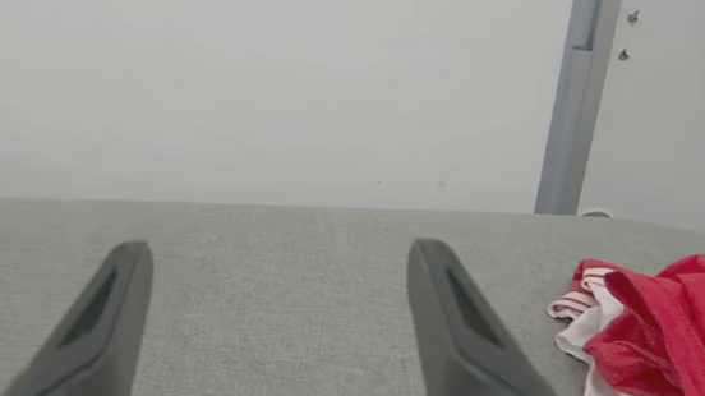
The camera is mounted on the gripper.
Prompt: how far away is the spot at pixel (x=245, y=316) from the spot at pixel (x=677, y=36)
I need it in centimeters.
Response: 52.8 cm.

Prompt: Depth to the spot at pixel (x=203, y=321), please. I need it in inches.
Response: 13.7 in.

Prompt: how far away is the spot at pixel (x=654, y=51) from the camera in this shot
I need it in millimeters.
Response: 655 mm.

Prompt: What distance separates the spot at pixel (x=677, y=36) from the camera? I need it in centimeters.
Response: 65.0 cm.

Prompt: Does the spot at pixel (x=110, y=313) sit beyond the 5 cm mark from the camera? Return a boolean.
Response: True

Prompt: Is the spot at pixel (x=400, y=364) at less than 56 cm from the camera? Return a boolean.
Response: True

